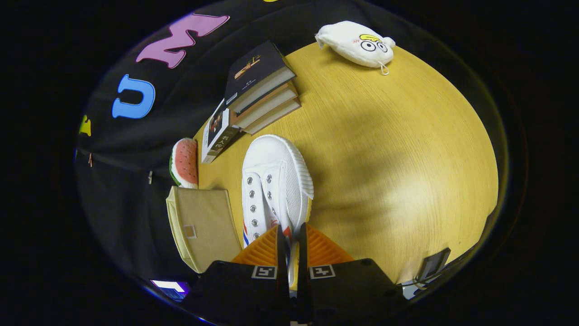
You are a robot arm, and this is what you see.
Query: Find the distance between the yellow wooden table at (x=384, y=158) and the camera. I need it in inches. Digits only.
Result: 8.2
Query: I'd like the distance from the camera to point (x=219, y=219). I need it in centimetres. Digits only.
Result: 35.8
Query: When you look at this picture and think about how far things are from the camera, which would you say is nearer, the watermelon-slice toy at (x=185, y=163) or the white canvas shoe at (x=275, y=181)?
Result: white canvas shoe
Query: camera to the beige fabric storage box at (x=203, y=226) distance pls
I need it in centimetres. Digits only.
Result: 30.5
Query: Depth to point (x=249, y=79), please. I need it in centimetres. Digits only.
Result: 25.3
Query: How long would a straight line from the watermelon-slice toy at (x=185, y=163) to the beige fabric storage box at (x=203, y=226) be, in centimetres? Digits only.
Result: 40.5
